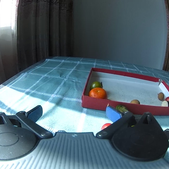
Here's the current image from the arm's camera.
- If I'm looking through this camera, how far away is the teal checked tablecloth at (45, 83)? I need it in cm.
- Around 30.3 centimetres
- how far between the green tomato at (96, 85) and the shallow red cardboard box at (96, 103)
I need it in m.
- Around 0.062 metres
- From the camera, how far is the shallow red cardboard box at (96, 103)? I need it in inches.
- Around 8.1 inches
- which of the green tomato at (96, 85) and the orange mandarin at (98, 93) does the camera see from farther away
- The green tomato
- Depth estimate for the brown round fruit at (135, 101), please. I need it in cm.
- Around 20.2 centimetres
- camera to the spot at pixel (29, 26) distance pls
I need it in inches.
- Around 24.5 inches
